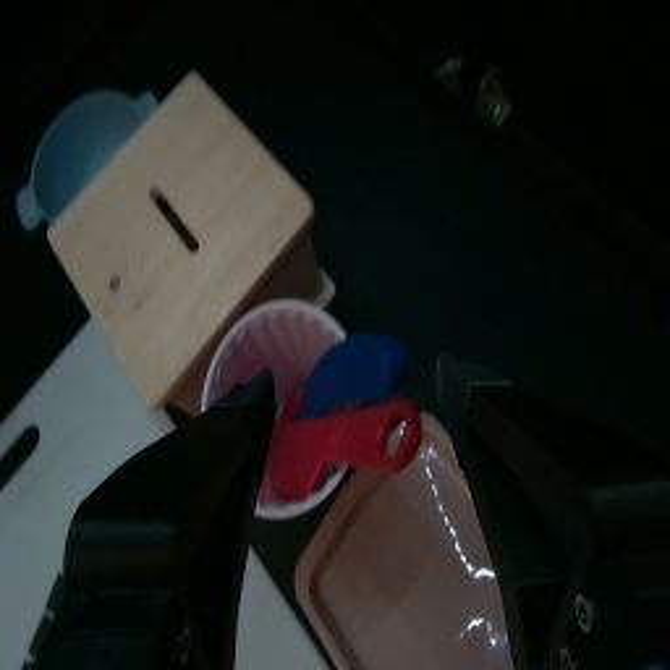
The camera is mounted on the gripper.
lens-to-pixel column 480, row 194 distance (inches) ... 15.1
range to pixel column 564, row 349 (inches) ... 13.1
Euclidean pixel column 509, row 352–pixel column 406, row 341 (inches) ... 3.3
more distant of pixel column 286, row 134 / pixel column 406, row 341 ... pixel column 286, row 134
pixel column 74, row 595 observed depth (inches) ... 2.7
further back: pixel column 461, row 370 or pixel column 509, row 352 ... pixel column 509, row 352
